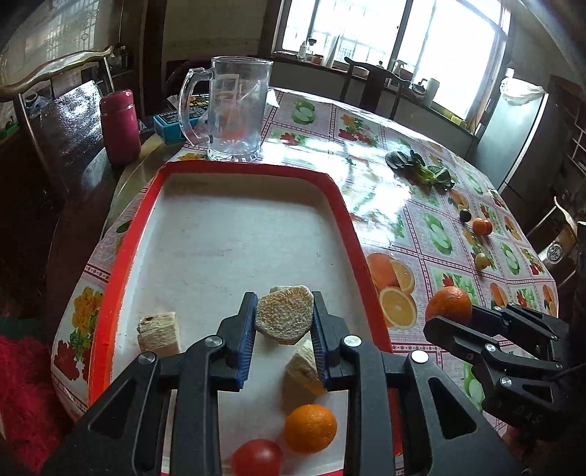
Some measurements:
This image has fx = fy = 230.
### What's the distance to the surface at x=238, y=398 from the camera position?
Roughly 12.5 cm from the viewpoint.

### What's the distance to the surface at x=255, y=345 from the camera position?
Roughly 15.4 cm from the viewpoint.

### What's the distance to the surface at x=422, y=196 from the camera position?
Roughly 35.6 cm from the viewpoint.

### What's the distance to the surface at x=272, y=71 from the camera position?
Roughly 125.5 cm from the viewpoint.

### What's the distance to the surface at x=263, y=129 from the camera position?
Roughly 38.1 cm from the viewpoint.

